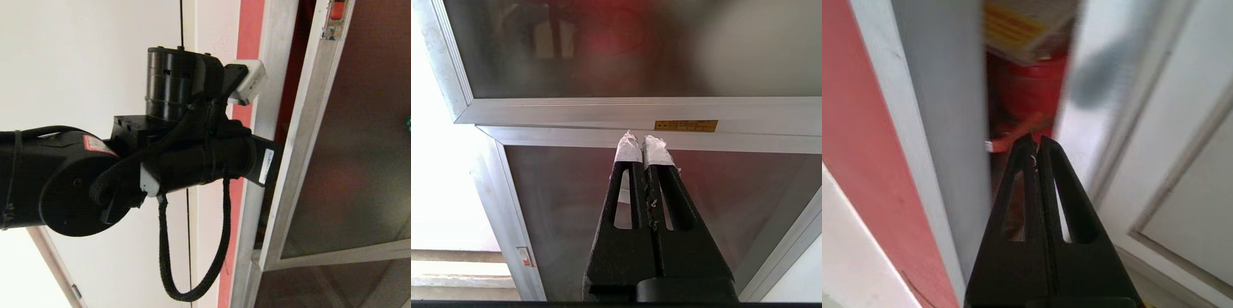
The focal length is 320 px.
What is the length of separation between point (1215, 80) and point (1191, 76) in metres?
0.051

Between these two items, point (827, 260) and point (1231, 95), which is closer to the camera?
point (827, 260)

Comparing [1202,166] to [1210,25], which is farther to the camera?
[1202,166]

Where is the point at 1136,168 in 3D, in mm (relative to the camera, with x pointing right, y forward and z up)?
(331, 1003, -45)

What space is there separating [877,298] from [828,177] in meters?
0.252

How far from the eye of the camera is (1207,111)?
801 millimetres

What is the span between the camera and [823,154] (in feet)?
0.929

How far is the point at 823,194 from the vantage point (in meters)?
0.312

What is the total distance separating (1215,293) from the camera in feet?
3.859

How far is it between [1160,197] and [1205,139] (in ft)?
0.839

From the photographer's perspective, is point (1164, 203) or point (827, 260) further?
point (1164, 203)

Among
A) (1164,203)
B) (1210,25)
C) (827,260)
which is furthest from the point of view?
(1164,203)

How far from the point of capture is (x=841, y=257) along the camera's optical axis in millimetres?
371

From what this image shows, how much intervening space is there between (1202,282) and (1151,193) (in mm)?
442

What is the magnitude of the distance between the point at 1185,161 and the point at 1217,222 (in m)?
0.264

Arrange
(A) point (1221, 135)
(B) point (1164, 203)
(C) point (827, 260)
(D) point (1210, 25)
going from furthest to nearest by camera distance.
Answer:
(B) point (1164, 203) → (A) point (1221, 135) → (D) point (1210, 25) → (C) point (827, 260)

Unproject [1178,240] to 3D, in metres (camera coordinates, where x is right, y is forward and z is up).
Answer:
(0.524, 1.142, -0.303)

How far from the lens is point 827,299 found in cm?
41.8

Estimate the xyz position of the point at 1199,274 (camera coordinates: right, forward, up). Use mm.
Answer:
(620, 1183, -436)

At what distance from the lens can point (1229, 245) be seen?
1.057 meters

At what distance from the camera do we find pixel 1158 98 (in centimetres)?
83.1

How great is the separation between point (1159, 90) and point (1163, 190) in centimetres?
35.3

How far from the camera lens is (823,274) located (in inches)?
14.38
